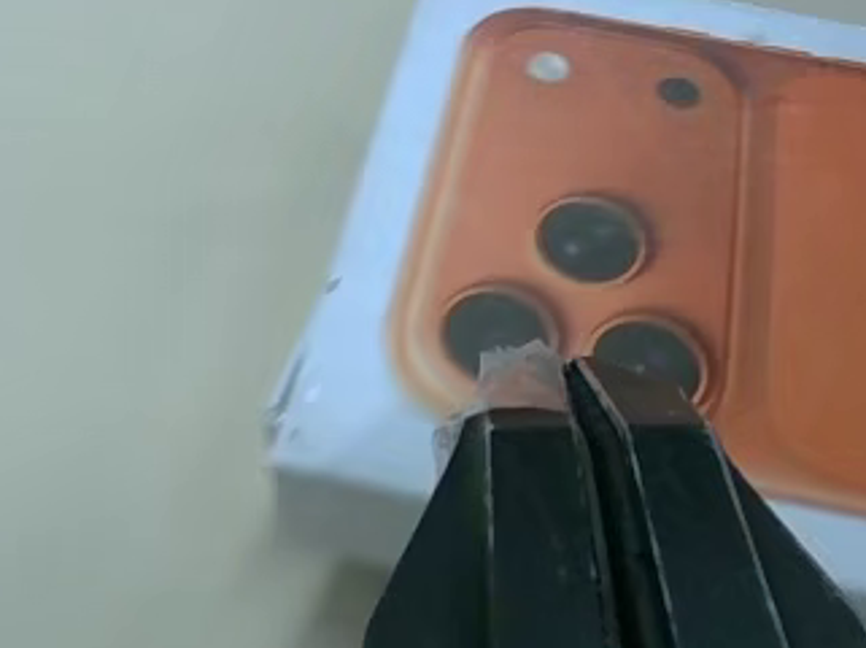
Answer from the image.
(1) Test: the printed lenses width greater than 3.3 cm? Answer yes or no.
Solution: No.
